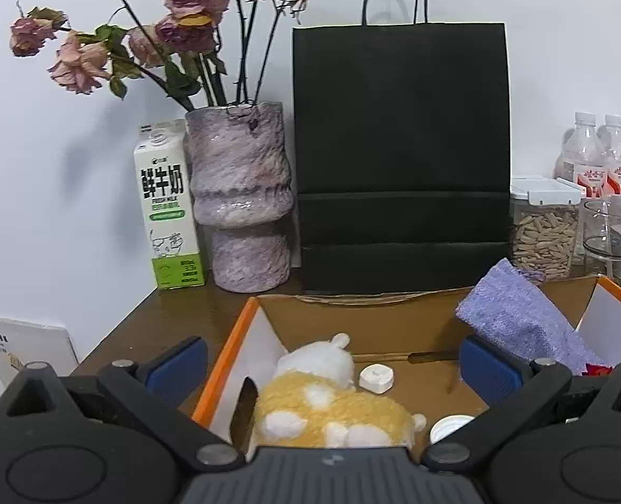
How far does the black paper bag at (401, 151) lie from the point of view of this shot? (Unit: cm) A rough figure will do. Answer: 44
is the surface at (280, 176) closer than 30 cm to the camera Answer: no
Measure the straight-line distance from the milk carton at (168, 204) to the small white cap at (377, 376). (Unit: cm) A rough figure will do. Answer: 36
